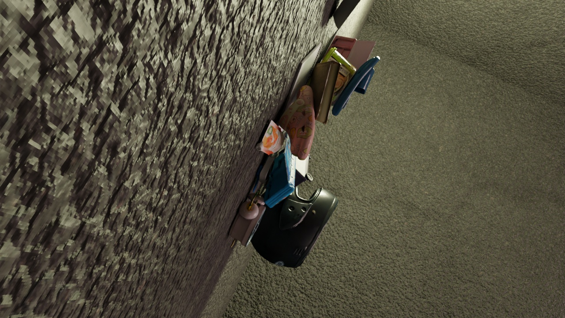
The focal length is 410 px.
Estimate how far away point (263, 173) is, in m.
1.095
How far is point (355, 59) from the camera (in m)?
1.276
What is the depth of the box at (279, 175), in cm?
113.3
